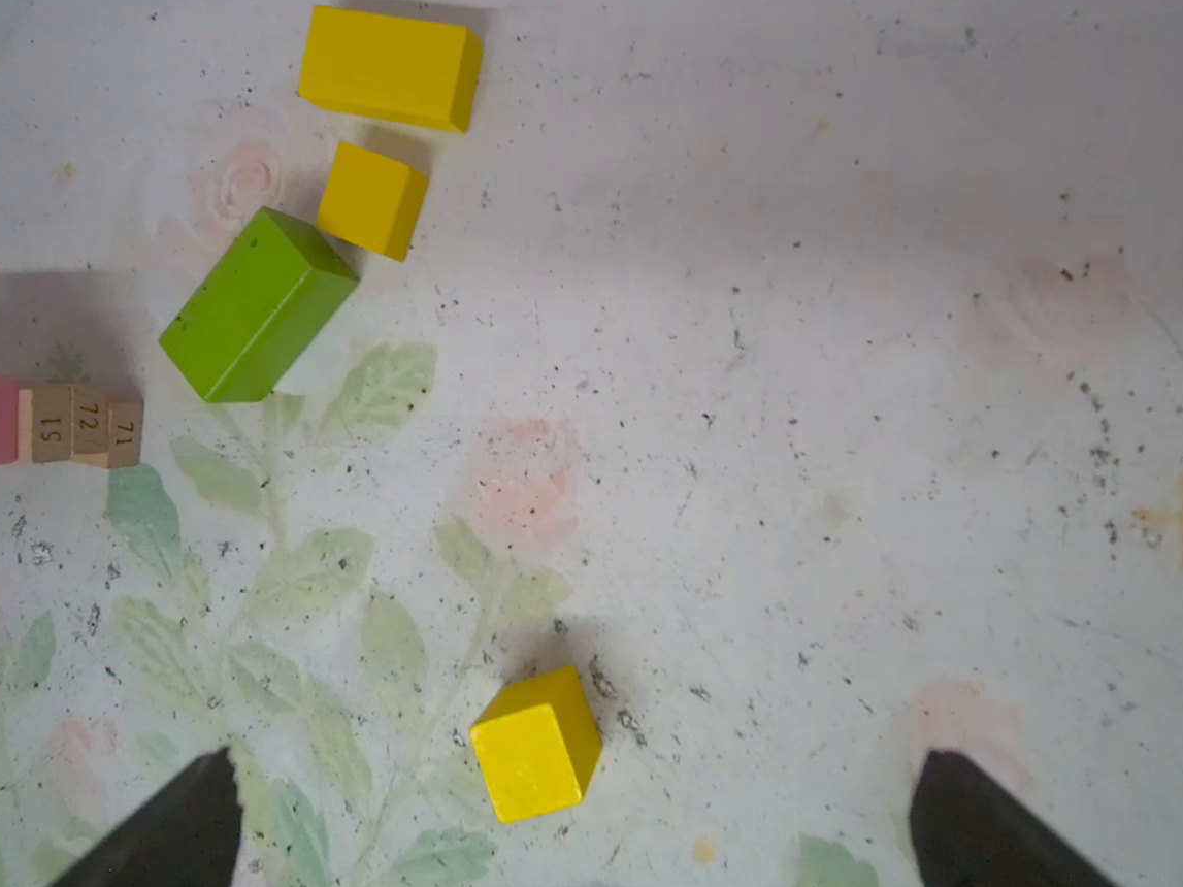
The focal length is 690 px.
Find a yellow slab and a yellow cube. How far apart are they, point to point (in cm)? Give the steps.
Yellow slab: at (388, 68), depth ≈ 23.7 cm
Yellow cube: at (370, 199), depth ≈ 23.9 cm
Offset across the image ≈ 4.2 cm
Depth offset = 23.9 − 23.7 = 0.2 cm
Straight-line distance = √(offset across the image² + depth offset²) = √(4.2² + 0.2²) = 4.2 cm
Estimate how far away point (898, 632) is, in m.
0.21
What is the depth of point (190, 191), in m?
0.28
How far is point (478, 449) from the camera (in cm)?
24.8
